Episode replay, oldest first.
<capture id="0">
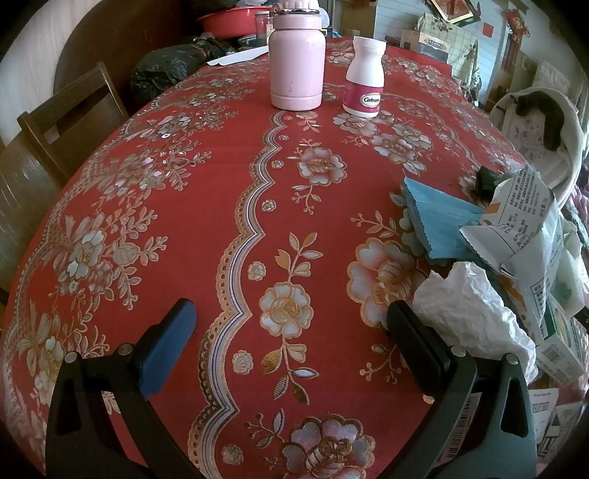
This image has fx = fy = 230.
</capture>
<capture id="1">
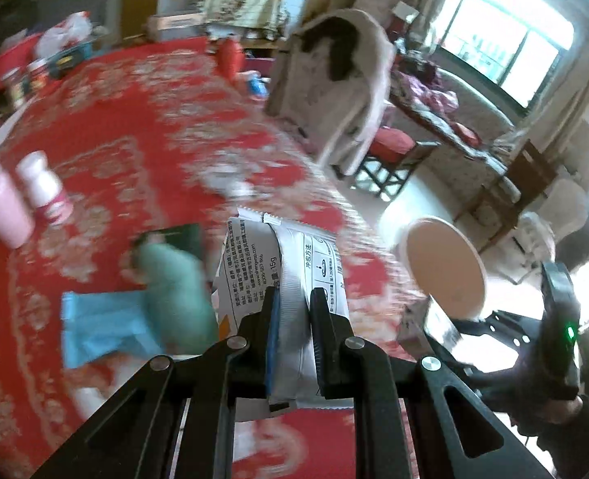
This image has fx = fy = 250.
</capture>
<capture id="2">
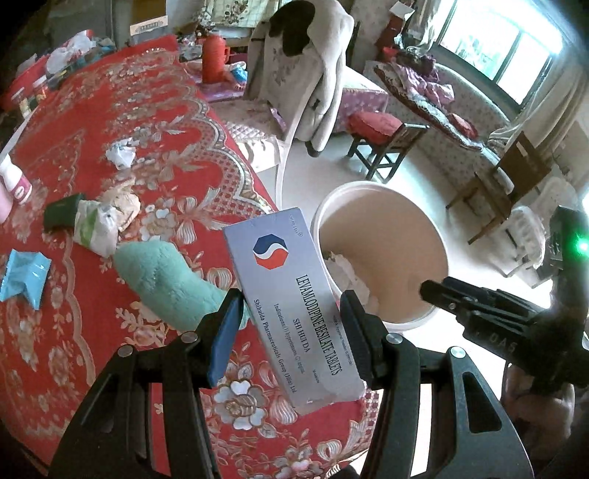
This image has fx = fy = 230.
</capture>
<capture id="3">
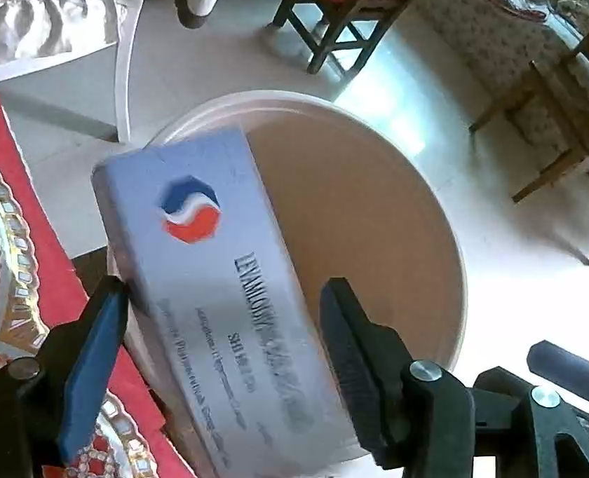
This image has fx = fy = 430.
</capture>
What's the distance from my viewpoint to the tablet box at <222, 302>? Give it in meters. ~0.11 meters.
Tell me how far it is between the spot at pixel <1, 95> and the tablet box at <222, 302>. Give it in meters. ~1.13 meters.
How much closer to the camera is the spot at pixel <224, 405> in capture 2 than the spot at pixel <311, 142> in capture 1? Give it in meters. 0.77 meters.
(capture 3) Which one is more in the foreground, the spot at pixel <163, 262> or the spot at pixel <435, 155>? The spot at pixel <163, 262>.
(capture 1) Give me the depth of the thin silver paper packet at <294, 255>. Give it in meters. ~0.13 meters.
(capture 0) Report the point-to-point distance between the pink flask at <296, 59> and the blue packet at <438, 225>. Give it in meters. ~0.22 meters.
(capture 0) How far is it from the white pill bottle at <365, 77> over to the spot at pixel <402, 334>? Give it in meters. ~0.26 meters.
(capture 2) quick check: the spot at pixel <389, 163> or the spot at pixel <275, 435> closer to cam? The spot at pixel <275, 435>.
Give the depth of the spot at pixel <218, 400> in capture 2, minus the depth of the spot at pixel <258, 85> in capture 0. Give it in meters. -0.18 meters.
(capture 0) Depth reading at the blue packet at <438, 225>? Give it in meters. ~0.11 meters.
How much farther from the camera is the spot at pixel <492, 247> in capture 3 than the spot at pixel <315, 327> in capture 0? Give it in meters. 1.31 meters.
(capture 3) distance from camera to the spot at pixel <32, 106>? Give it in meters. ~0.92 meters.
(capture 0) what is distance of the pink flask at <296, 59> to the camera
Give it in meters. ~0.19 meters.
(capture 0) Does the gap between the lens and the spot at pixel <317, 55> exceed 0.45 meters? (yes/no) No.
